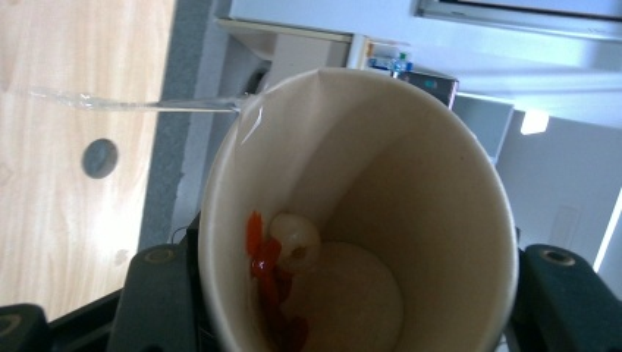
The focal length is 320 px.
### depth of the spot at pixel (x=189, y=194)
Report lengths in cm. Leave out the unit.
165.8

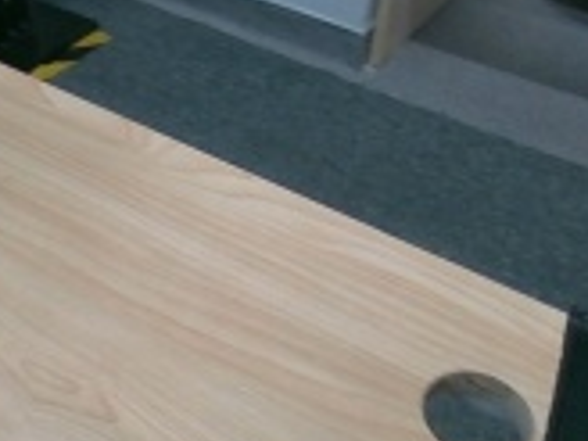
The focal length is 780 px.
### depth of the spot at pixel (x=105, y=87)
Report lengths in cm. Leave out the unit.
157.9

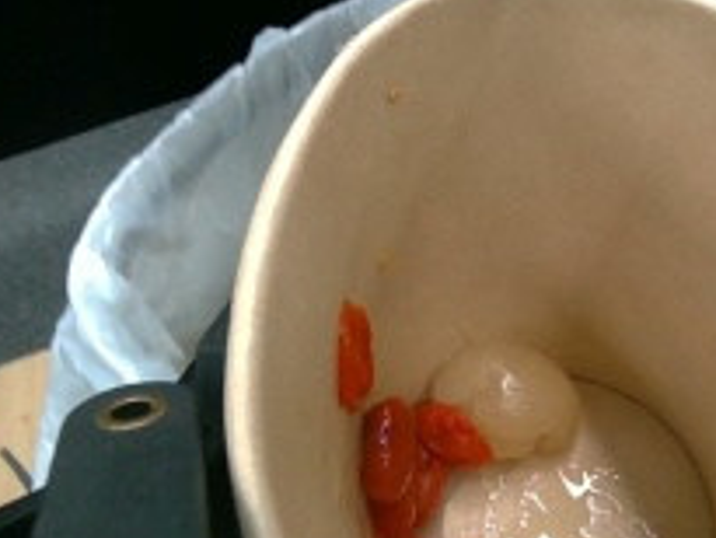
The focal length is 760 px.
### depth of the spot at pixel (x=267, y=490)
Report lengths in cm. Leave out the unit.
6.7

